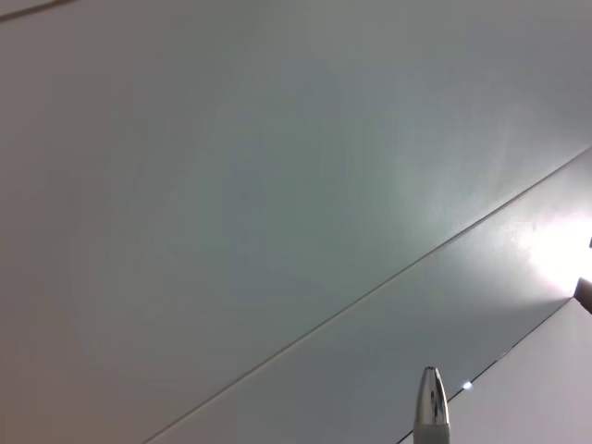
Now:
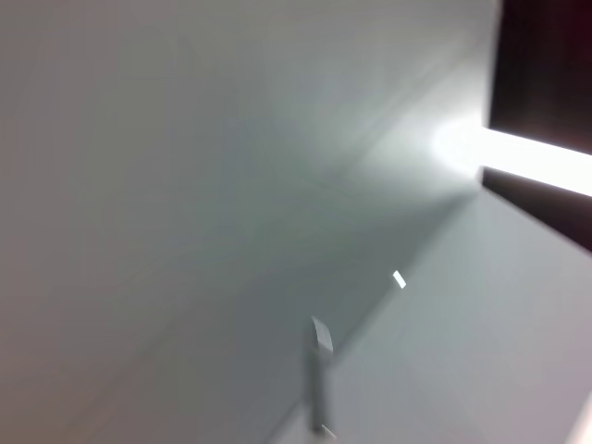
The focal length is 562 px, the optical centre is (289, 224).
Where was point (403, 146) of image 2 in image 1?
[506, 241]
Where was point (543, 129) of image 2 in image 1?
out of view
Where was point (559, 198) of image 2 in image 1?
out of view
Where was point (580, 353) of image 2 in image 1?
out of view
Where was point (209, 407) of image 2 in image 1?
out of view
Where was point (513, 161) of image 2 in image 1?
out of view
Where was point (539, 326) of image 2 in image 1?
out of view
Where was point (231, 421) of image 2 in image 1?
out of view
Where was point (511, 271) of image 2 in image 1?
out of view
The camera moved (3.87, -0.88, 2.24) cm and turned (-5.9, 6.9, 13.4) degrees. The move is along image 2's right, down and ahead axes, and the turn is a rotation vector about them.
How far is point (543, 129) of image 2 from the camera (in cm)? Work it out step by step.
Match in image 1: out of view, so can't triangulate
Depth ≈ 232.7 cm
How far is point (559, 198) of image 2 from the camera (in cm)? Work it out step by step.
Match in image 1: out of view, so can't triangulate
Depth ≈ 278.7 cm
